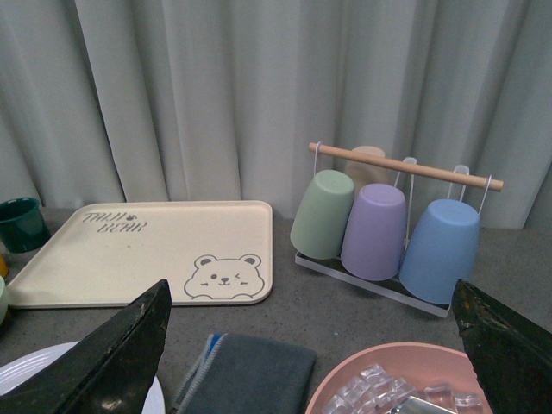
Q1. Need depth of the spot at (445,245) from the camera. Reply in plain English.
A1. The depth of the spot at (445,245) is 36.5 cm.

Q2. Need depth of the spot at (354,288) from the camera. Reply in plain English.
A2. The depth of the spot at (354,288) is 49.9 cm.

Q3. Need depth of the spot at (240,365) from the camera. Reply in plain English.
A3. The depth of the spot at (240,365) is 37.2 cm.

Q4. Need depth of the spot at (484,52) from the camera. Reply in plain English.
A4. The depth of the spot at (484,52) is 49.3 cm.

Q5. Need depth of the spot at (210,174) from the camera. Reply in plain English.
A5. The depth of the spot at (210,174) is 64.4 cm.

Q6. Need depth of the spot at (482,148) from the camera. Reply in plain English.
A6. The depth of the spot at (482,148) is 61.0 cm.

